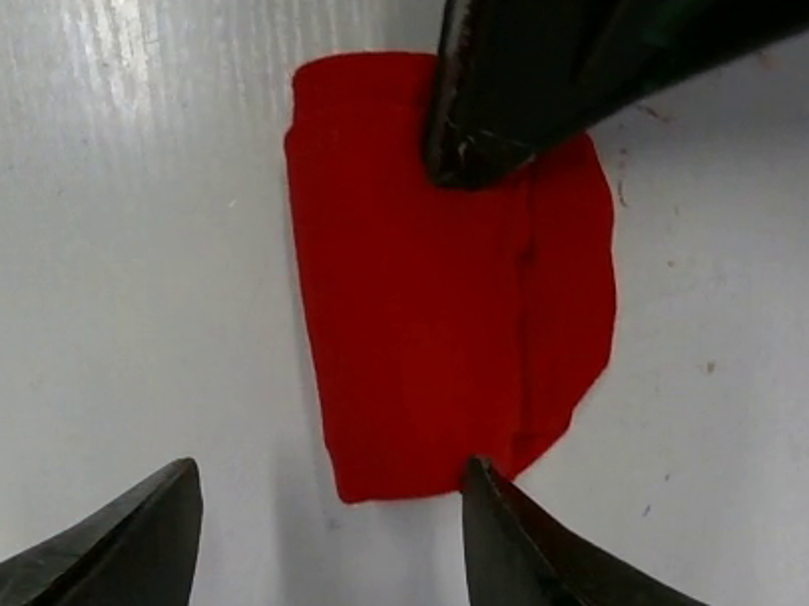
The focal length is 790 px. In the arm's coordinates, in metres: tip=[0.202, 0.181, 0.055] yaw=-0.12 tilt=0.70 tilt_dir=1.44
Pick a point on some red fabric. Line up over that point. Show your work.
Red fabric: pixel (461, 307)
Spot straight below the gripper: (329, 458)
Error right in the image ~ 0.027 m
Error up in the image ~ 0.032 m
Image right, in the arm's axes = (cos(yaw), sin(yaw)) = (cos(-0.12), sin(-0.12)) = (0.993, -0.120)
Image up, in the arm's axes = (-sin(yaw), cos(yaw)) = (0.120, 0.993)
Move = error right * image right + error up * image up = 0.027 * (0.993, -0.120) + 0.032 * (0.120, 0.993) = (0.031, 0.029) m
Goal = tip + move = (0.202, 0.181) + (0.031, 0.029) = (0.233, 0.210) m
Distance to move = sqrt(0.031**2 + 0.029**2) = 0.042 m
Lined up before moving (within 0.02 m)? 0.042 >= 0.02, so no
